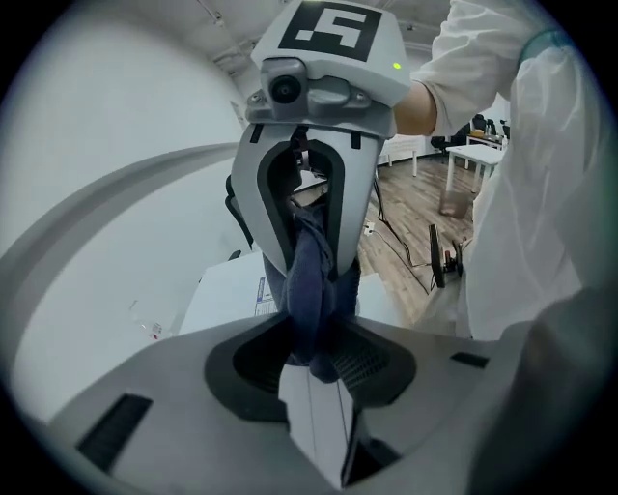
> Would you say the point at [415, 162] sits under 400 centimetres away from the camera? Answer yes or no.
yes
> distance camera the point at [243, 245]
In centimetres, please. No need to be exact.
141 centimetres or so.
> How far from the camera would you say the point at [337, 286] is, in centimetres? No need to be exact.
11 centimetres from the camera.
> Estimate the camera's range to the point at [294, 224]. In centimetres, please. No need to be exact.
11 centimetres or so.
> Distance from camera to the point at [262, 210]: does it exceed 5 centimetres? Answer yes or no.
yes
